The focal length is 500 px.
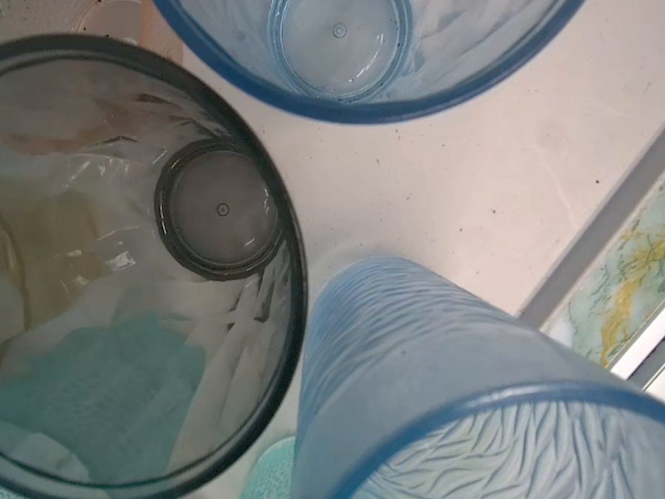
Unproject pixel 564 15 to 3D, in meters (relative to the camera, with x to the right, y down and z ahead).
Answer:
(0.036, -0.035, 0.082)

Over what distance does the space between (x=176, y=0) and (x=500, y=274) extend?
188mm

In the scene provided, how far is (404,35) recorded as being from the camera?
212 mm

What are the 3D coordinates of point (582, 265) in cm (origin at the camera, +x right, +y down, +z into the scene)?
(10.8, 0.7, 22.8)

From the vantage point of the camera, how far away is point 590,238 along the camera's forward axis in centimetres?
22.8

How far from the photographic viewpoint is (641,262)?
0.235 m

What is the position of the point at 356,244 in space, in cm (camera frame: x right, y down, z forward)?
(1.0, -0.2, 22.8)

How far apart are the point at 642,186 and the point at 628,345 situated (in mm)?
70

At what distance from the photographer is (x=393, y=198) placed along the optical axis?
0.224m

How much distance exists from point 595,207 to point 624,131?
31 mm

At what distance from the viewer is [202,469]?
3.66 inches

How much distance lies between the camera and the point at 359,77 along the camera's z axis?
21.5 centimetres

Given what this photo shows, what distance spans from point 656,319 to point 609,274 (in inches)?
1.21

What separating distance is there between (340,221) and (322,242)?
12mm

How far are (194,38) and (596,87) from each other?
0.194 meters

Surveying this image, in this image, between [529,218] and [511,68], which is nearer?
[511,68]

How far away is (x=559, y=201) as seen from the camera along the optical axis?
8.90 inches

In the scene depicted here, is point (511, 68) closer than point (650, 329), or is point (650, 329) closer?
point (511, 68)

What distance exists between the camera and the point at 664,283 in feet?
0.778

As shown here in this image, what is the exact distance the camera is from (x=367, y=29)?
0.212m
